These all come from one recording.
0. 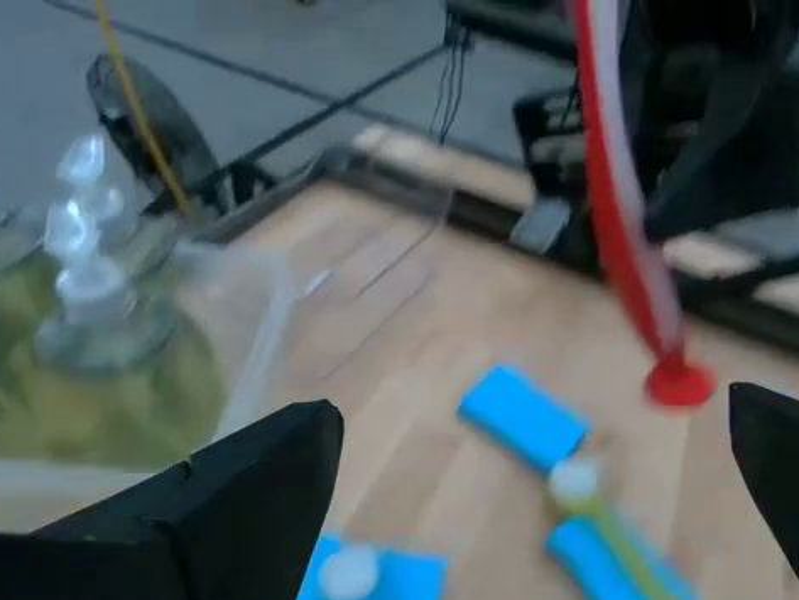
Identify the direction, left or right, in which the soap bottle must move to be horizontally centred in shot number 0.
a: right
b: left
a
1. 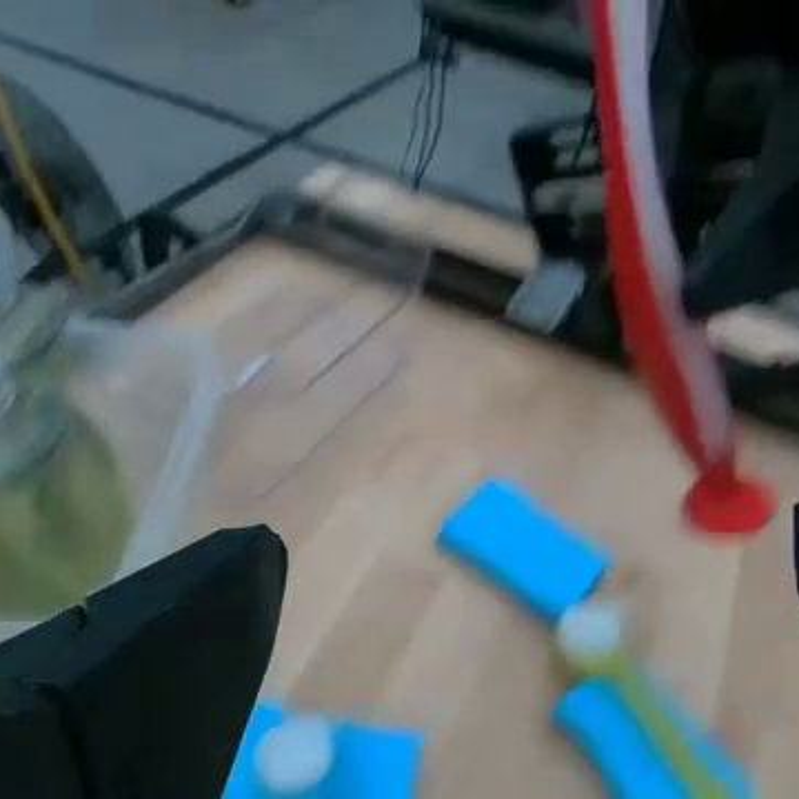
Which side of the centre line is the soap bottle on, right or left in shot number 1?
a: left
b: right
a
